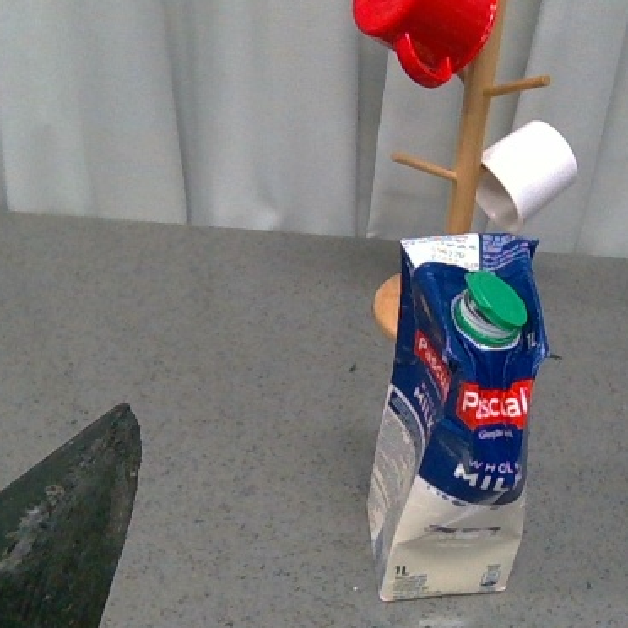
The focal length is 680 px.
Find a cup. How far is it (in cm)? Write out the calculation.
Pixel: (529, 166)
Endpoints: (483, 209), (561, 136)
Apparent size = √((561 − 483)² + (209 − 136)²) = 107 px
Physical size ≈ 8.6 cm
Distance from the camera = focal length × physical size / apparent size = 680 × 8.6 / 107 = 54.7 cm
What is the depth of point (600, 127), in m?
0.649
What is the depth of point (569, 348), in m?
0.595
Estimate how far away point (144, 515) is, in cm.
42.1
